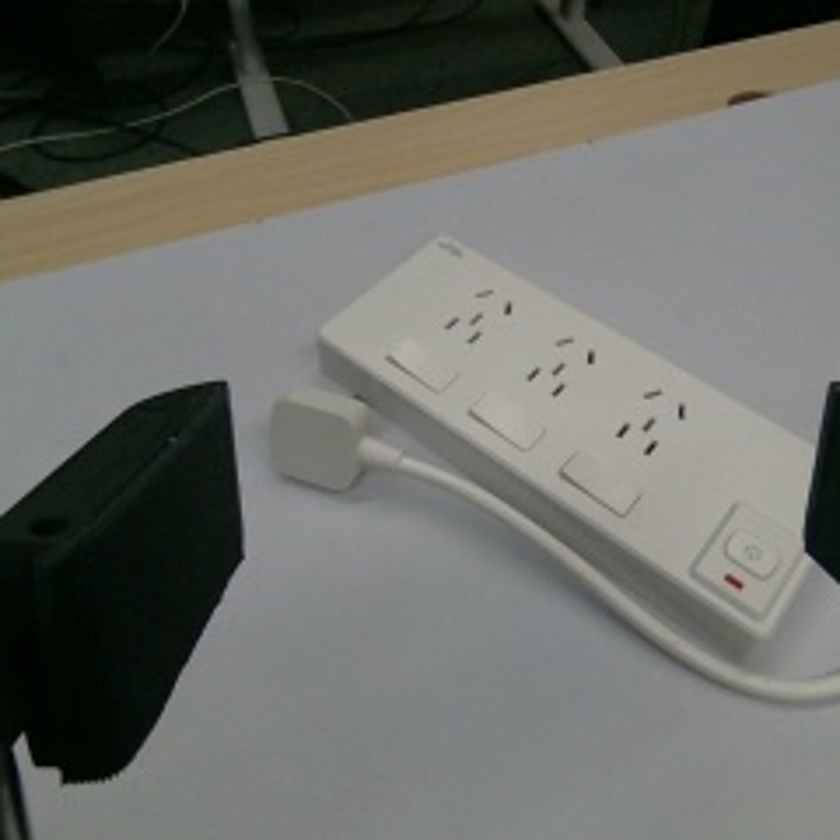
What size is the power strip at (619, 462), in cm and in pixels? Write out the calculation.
Actual span ≈ 21.1 cm
Endpoints: (354, 303), (804, 573)
Span in pixels = √((804 − 354)² + (573 − 303)²) = 525 px
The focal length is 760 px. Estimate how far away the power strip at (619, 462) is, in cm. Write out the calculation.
Distance = focal length × actual span / span in pixels = 760 × 21.1 / 525 = 30.5 cm
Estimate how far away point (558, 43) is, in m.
1.775
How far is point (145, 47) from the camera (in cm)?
165.7
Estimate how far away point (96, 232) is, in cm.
42.5
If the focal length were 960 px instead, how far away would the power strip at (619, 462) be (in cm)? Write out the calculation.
Distance = focal length × actual span / span in pixels = 960 × 21.1 / 525 = 38.6 cm
